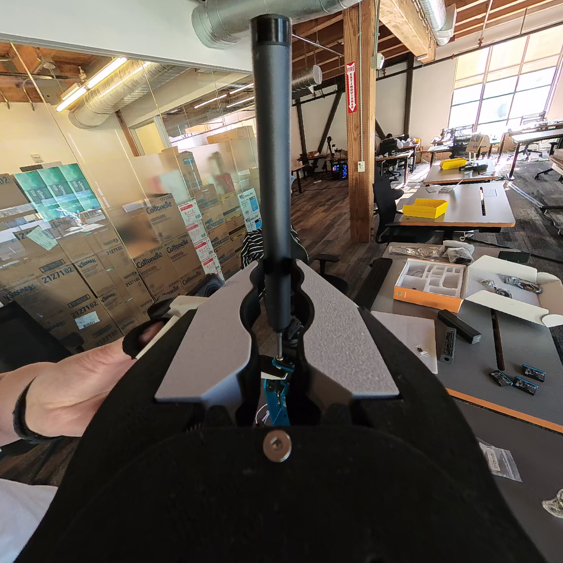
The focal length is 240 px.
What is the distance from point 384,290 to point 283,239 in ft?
4.524

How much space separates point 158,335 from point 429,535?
196mm

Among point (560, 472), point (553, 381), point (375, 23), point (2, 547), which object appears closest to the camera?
point (2, 547)

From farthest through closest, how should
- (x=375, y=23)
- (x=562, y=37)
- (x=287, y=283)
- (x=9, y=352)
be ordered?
(x=562, y=37) > (x=375, y=23) > (x=9, y=352) > (x=287, y=283)

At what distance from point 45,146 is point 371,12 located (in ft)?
16.273

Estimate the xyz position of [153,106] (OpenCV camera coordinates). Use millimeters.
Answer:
(-1913, -2629, 3538)

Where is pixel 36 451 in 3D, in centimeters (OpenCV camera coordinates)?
(-175.6, 121.6, 169.1)

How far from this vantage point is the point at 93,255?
2.030 m

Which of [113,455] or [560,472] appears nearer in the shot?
[113,455]

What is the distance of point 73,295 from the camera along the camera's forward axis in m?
1.952

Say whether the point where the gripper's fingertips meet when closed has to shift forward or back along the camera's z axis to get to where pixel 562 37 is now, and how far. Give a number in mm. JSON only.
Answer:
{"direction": "forward", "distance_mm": 4737}

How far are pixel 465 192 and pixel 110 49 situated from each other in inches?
133.90

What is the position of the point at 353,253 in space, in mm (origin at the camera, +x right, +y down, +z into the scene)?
(1044, -412, 3440)

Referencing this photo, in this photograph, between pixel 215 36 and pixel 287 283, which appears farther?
pixel 215 36

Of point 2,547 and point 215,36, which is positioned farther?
point 215,36

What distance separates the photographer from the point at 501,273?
1207 mm

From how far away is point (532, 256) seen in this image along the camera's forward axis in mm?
2611

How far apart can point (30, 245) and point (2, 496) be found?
6.977 feet

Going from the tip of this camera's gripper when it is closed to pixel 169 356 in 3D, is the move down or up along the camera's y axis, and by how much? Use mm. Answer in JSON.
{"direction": "down", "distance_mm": 37}

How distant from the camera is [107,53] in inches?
74.98

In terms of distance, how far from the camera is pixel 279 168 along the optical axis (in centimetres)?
10.6

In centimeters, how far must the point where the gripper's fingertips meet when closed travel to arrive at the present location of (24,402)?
25.9

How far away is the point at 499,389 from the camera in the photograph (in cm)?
79.8

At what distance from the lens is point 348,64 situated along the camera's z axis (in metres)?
2.622

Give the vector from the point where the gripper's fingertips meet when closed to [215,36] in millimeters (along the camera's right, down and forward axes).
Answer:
(-674, -2503, 2270)

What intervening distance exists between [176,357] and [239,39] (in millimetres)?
3540

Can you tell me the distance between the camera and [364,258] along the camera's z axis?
10.601 ft
